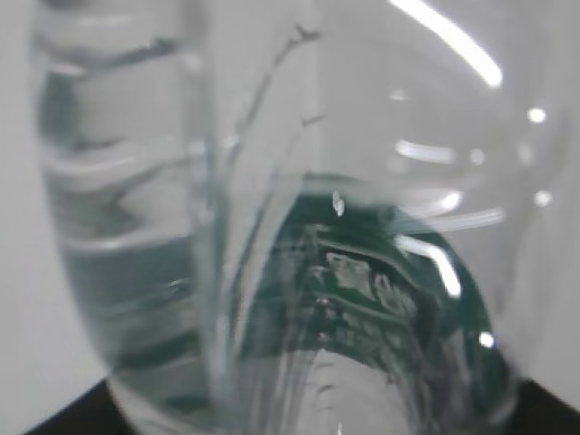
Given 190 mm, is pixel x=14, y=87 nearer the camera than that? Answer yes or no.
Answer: no
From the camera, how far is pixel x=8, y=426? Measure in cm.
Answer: 29.8 cm
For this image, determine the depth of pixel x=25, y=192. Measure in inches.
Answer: 11.7 in
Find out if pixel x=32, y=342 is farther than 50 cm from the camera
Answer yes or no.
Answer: no
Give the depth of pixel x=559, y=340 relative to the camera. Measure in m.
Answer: 0.279 m
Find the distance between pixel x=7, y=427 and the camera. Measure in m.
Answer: 0.297 m
